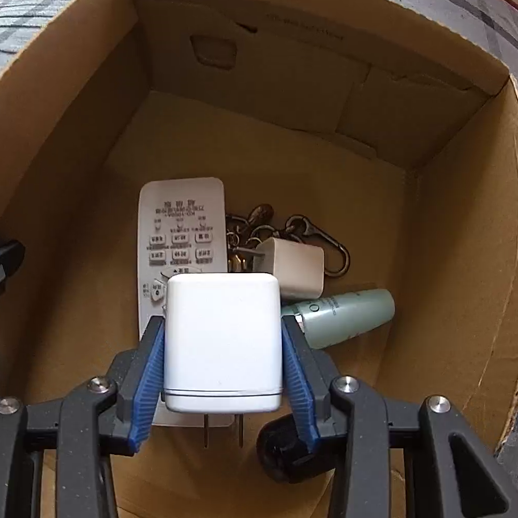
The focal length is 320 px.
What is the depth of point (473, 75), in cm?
10.3
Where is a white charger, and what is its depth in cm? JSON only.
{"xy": [222, 332], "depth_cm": 10.4}
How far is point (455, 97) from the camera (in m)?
0.12
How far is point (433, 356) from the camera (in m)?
0.11
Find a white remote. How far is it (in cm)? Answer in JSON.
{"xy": [182, 227], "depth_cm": 16.4}
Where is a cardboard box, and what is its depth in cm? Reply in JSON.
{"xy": [328, 103], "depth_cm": 17.4}
